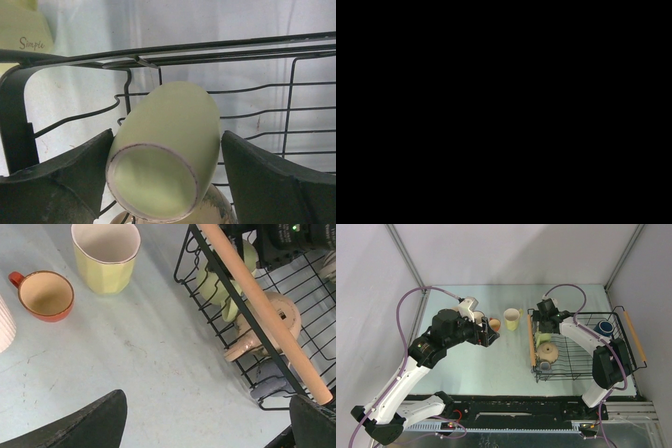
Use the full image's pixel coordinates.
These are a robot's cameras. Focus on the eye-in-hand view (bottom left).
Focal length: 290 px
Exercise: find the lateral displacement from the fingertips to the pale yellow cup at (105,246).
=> 149 mm left
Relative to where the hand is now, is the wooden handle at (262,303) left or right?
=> Right
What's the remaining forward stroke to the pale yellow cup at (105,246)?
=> ~317 mm
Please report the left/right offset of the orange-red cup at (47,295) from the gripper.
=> 229 mm left
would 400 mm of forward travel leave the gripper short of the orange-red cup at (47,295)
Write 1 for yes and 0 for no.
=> 0
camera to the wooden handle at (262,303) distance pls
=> ~313 mm
